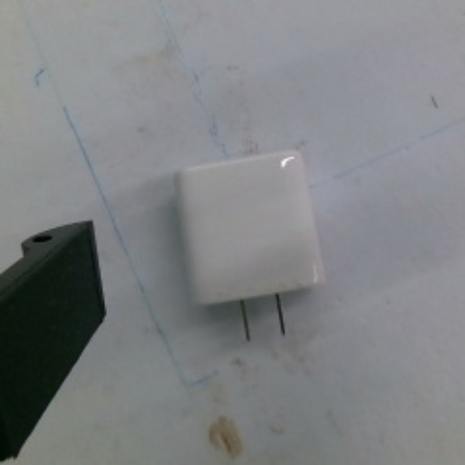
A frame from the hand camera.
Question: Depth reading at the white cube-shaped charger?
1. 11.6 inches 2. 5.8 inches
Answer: 2. 5.8 inches

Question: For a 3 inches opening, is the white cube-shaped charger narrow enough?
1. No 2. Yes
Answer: 2. Yes

